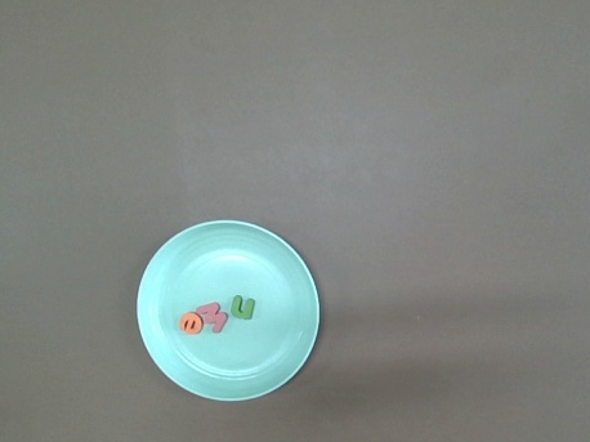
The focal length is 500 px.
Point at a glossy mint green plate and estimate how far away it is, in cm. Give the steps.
Location: (228, 295)
Edges: (137, 310), (318, 310)
Size in the image = 318 − 137 = 181 px
Actual size ≈ 19.8 cm
Depth = focal length × actual size ÷ size in the image = 500 × 19.8 ÷ 181 = 54.7 cm
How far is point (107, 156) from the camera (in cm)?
54.8
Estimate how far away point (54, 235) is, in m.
0.560
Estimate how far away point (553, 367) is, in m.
0.560
